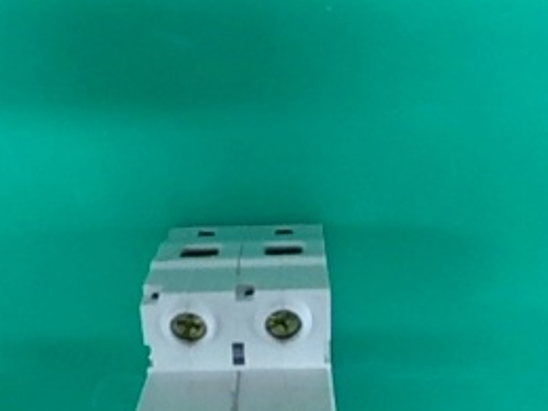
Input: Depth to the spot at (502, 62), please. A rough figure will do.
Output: ~18 cm
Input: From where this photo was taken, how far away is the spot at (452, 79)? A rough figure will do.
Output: ~18 cm
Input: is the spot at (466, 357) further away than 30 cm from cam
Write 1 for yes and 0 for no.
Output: 0
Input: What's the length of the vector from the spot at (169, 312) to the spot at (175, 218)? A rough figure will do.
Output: ~4 cm
